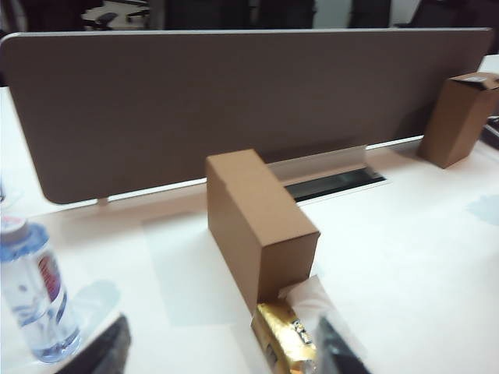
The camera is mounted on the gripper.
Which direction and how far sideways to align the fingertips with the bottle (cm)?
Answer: left: 24.4 cm
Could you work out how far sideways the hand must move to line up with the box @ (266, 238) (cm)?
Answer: right: 2.0 cm
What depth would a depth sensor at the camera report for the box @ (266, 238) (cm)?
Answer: about 47.4 cm
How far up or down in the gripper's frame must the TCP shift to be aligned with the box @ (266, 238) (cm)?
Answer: down: 20.9 cm
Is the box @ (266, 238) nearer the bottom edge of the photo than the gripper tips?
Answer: no
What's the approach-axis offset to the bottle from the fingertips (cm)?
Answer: about 22.8 cm
